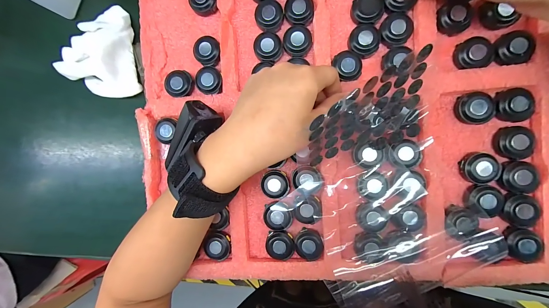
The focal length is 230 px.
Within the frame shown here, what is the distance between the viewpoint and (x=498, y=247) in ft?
0.701

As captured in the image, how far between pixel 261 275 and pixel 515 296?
123.1cm

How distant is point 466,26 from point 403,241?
0.212 meters

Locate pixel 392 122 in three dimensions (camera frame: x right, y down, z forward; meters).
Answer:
(0.106, -0.028, 0.208)

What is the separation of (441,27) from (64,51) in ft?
1.357

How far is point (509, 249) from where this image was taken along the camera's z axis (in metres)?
0.214

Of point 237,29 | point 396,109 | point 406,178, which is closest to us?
point 396,109

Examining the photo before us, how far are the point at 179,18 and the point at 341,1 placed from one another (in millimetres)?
174

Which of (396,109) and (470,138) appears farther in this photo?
(470,138)

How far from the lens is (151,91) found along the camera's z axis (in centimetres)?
26.3

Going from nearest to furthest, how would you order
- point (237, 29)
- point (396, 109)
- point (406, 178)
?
point (396, 109) < point (406, 178) < point (237, 29)

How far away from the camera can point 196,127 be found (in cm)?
19.5

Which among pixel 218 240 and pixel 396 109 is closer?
pixel 396 109

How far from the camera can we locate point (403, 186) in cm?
22.3

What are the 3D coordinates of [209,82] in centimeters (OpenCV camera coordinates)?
(-6.9, -7.5, 24.5)

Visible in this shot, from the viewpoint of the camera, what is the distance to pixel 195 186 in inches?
6.35

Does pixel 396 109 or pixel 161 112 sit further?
pixel 161 112

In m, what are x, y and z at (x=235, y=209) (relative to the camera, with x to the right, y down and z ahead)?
(-0.042, 0.059, 0.248)

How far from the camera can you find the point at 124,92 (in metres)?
0.273

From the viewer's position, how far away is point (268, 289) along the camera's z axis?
28.1 centimetres

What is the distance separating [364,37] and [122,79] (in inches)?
10.62

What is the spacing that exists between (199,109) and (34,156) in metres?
0.482

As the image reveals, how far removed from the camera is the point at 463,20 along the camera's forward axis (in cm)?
21.4
